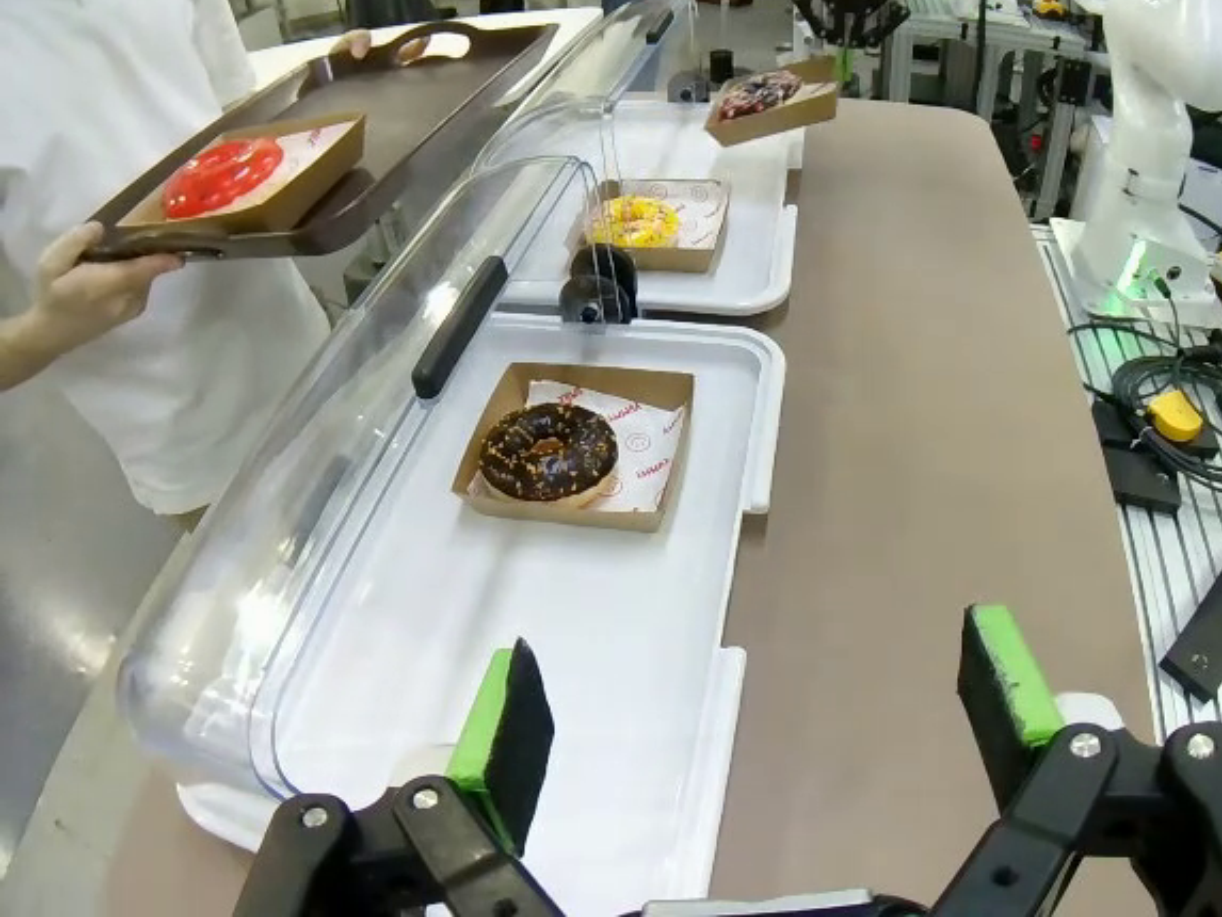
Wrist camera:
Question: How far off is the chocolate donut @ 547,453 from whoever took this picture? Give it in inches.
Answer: 20.1 in

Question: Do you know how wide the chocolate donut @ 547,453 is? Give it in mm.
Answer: 91 mm

